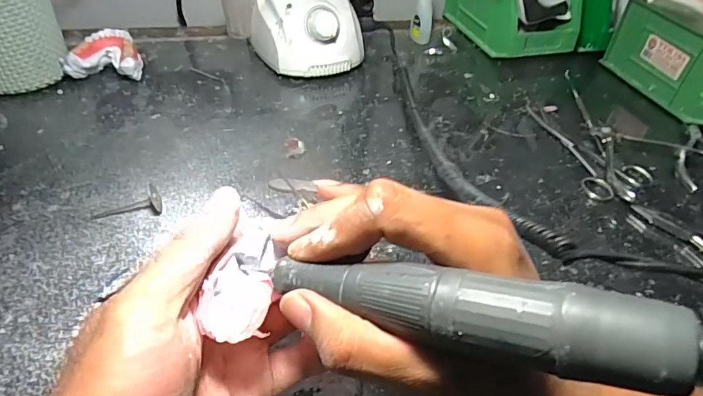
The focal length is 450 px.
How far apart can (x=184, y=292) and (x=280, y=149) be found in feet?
0.790

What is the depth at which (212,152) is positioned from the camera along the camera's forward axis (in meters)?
0.396

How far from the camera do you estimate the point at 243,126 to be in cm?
42.5

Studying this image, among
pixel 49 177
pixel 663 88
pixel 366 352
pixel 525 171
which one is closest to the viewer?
pixel 366 352

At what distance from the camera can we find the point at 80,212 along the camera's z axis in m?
0.338

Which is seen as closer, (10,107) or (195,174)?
(195,174)

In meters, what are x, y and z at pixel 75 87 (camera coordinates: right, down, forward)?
(-0.263, -0.106, 0.458)

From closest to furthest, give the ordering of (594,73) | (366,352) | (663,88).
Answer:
(366,352) < (663,88) < (594,73)

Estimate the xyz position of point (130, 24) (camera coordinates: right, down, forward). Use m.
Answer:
(-0.267, -0.211, 0.575)

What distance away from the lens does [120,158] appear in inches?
15.10

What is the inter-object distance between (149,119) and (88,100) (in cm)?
7.0

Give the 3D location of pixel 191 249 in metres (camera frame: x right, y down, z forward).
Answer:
(-0.063, 0.020, 0.185)

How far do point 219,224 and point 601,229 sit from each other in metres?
0.298

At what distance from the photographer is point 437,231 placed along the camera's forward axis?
15.9 cm

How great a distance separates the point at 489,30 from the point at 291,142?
31.7 centimetres

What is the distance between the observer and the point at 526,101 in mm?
486

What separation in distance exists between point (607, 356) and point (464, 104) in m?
0.386

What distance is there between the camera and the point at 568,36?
544 millimetres

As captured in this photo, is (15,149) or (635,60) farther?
(635,60)

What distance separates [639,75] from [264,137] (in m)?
0.445

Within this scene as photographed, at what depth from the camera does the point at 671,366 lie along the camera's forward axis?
114mm

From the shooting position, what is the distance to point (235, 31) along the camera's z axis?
506mm

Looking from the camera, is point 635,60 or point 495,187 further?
point 635,60
